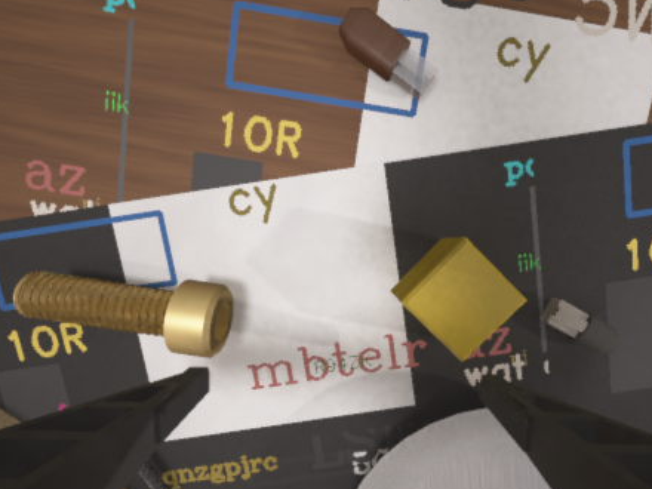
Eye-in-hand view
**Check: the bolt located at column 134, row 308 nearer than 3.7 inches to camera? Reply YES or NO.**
NO

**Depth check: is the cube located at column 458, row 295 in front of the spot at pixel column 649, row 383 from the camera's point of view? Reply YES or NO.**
YES

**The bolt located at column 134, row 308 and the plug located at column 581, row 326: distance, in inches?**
7 inches

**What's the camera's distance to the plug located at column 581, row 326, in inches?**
The camera is 5 inches from the plug located at column 581, row 326.

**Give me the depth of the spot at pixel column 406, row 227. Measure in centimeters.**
Estimated at 15 centimeters.

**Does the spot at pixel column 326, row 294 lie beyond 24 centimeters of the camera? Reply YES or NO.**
NO

